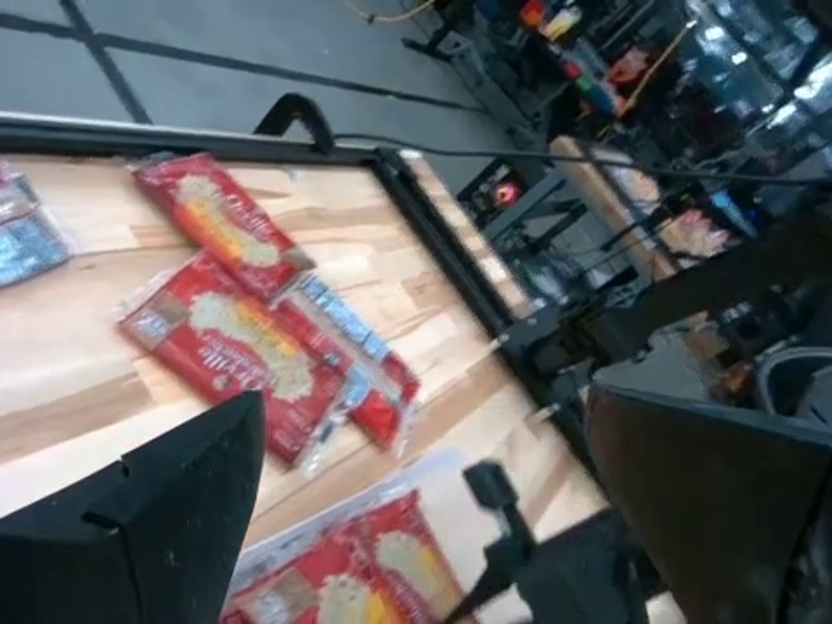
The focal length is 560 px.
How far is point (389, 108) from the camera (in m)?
3.79
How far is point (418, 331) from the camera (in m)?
0.67
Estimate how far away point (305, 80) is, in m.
3.15
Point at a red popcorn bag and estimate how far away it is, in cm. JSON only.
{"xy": [188, 184], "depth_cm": 51.8}
